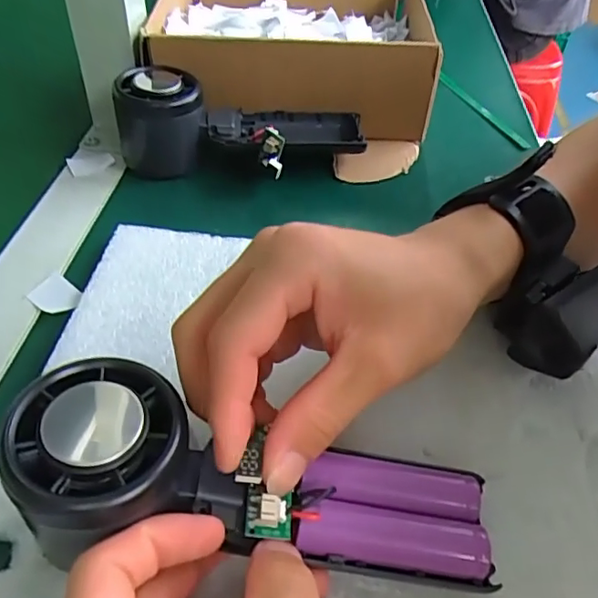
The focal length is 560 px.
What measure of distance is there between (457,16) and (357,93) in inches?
15.50

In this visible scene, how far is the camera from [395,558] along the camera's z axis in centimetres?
18.5

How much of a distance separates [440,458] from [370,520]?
5.6 cm

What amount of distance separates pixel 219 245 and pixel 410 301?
0.15 meters

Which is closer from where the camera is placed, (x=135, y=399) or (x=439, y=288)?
(x=135, y=399)

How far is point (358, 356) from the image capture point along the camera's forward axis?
18.6 cm

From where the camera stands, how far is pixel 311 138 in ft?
1.32

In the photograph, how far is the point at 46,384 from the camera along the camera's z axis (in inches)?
7.05

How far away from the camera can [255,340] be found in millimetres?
177

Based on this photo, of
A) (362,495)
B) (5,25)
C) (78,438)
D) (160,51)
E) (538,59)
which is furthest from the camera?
(538,59)

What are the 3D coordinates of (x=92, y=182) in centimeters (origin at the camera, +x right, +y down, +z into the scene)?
(-13.7, -7.7, 37.0)

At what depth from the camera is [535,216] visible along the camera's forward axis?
0.821ft

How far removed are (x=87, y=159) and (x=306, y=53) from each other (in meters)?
0.17

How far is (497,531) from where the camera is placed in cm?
21.3

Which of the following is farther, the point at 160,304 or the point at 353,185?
the point at 353,185

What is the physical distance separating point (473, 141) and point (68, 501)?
1.261 ft

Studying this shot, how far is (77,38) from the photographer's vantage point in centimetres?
37.5

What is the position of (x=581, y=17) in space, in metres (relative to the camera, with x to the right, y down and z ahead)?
(0.653, -0.651, 1.292)

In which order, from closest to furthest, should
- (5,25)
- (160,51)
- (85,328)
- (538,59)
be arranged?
1. (85,328)
2. (160,51)
3. (5,25)
4. (538,59)

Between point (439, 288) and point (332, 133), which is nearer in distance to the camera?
point (439, 288)

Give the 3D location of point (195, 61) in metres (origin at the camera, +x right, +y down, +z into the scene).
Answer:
(-0.071, -0.162, 0.381)

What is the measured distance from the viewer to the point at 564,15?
4.128 ft

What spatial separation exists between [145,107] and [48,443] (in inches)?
9.32
